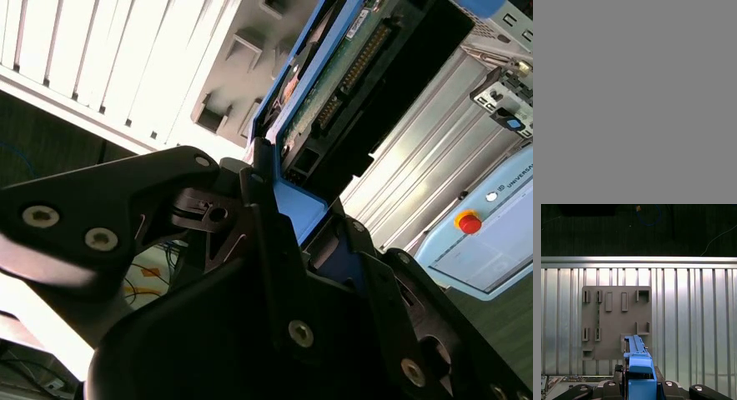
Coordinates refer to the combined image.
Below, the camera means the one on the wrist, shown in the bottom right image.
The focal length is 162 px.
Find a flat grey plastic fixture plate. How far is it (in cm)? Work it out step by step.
Location: (615, 322)
Endpoints: (617, 286), (617, 358)
Size in the image = 358 - 286 = 72 px
Physical size ~ 21.4 cm
Distance from the camera = focal length * physical size / size in the image = 162 * 21.4 / 72 = 48.1 cm
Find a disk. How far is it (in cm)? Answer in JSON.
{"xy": [637, 361], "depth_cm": 12.1}
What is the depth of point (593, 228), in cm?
129.8
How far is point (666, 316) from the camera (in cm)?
49.1
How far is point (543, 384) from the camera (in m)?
0.34
